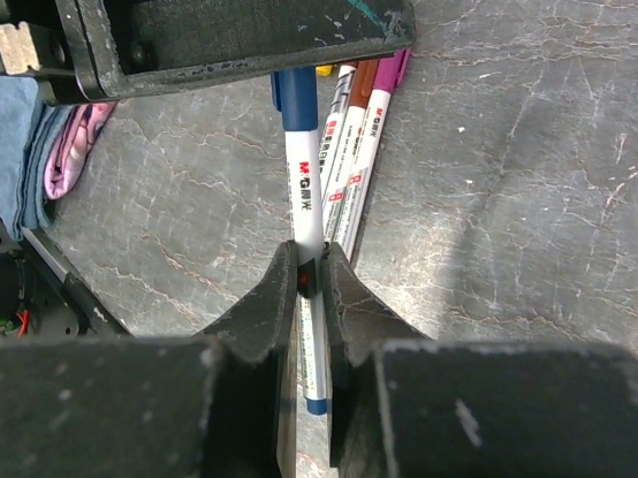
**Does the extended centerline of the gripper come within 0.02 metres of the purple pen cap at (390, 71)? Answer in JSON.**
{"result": false}

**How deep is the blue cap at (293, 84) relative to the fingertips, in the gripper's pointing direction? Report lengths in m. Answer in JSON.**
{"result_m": 0.024}

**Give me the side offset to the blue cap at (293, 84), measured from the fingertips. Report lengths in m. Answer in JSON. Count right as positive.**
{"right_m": -0.005}

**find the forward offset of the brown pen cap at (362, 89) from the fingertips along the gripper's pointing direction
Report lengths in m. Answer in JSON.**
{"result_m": 0.113}

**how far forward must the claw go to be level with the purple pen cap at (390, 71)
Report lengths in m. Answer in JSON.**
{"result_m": 0.116}

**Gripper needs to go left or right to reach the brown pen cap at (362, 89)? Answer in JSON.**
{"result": "right"}

